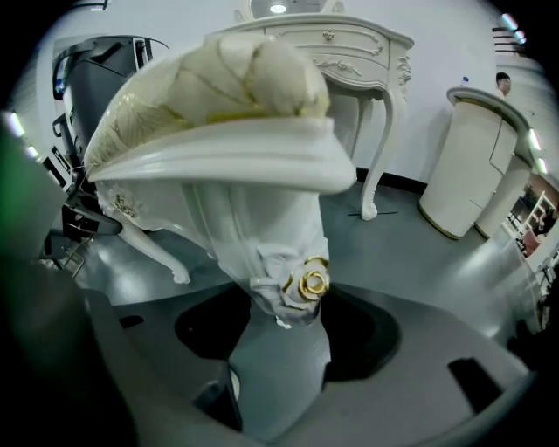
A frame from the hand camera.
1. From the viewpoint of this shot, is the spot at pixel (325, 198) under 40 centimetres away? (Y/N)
N
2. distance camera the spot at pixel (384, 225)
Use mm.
527
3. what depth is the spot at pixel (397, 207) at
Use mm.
626
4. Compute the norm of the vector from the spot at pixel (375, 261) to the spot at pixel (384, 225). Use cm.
22.1
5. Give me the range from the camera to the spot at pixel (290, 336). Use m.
0.268
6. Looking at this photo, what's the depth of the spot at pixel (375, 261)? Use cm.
41.4
